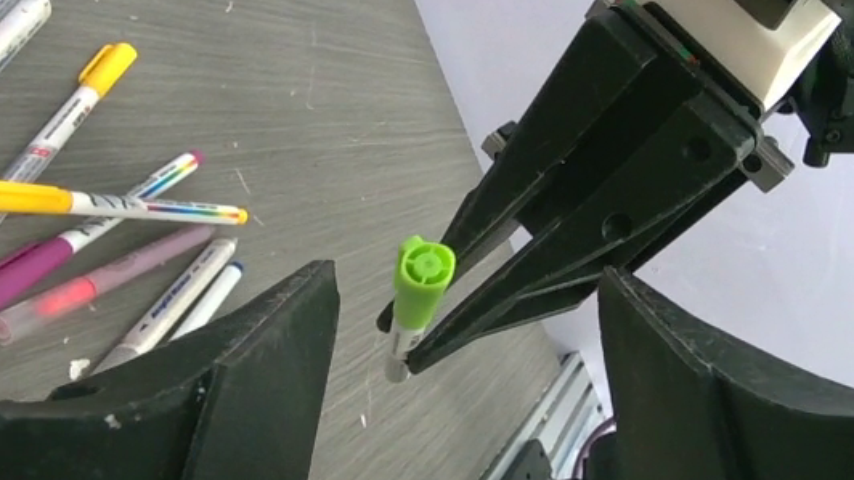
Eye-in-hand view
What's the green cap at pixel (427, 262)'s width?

Measured across, the green cap at pixel (427, 262) comes to 1.1 cm.

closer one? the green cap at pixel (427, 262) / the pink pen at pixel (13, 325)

Comparing the green cap at pixel (427, 262) with the pink pen at pixel (13, 325), the nearer to the camera is the green cap.

